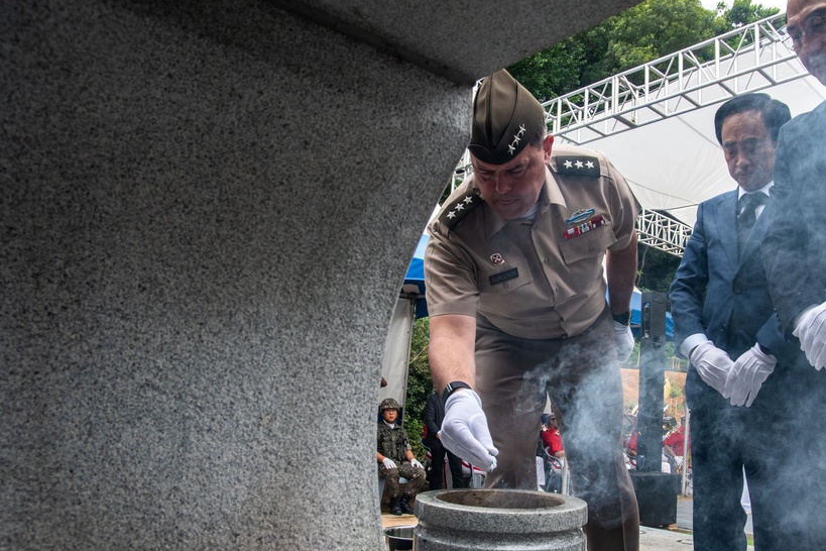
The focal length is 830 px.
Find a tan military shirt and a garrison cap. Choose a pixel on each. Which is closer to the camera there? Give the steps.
Tan military shirt: at (533, 251), depth ~ 173.9 cm
Garrison cap: at (502, 119), depth ~ 154.3 cm
Compare the depths: 154.3 < 173.9
Closer: garrison cap
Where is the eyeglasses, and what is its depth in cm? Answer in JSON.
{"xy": [810, 28], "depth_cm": 136.8}
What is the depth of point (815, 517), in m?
1.389
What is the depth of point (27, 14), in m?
0.775
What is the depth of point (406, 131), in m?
0.962
